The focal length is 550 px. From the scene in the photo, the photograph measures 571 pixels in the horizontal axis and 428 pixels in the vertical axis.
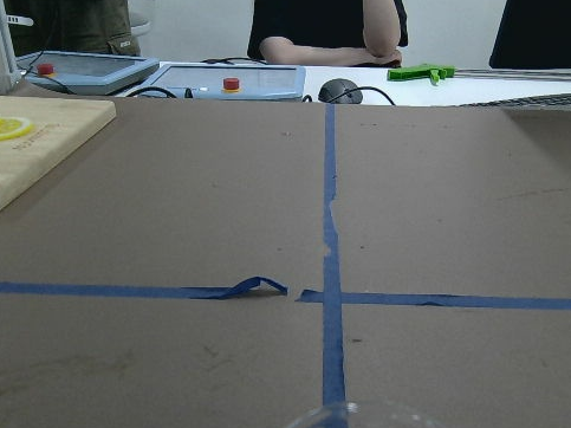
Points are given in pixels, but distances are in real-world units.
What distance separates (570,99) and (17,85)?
925 millimetres

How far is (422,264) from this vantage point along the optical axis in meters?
0.343

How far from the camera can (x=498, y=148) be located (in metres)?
0.533

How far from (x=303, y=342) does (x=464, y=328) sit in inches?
3.42

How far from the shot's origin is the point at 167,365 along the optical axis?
26.1 cm

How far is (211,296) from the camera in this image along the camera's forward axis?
311 mm

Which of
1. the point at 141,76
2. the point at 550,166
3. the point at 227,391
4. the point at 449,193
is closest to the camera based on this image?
the point at 227,391

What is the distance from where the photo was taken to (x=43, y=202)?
1.368 ft

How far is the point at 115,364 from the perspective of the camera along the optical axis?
26.2 centimetres

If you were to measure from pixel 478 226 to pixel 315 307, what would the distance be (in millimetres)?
156

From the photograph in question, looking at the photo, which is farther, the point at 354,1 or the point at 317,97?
the point at 354,1

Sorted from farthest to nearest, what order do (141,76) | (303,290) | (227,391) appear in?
(141,76) → (303,290) → (227,391)

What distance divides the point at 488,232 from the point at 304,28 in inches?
52.88

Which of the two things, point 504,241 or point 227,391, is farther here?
point 504,241

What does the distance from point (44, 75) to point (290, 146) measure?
70.7 cm

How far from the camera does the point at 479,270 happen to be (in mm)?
336

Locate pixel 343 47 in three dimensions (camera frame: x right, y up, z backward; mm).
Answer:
(166, 474, -1571)

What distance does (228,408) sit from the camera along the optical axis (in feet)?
0.779

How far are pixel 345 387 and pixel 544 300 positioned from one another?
0.139m

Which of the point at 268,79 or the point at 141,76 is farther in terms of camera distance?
the point at 141,76

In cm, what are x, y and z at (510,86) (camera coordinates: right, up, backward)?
(47.9, 27.2, -115.4)

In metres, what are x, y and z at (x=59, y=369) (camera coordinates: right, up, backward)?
(-0.106, -0.073, -0.259)

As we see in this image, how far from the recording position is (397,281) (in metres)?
0.325
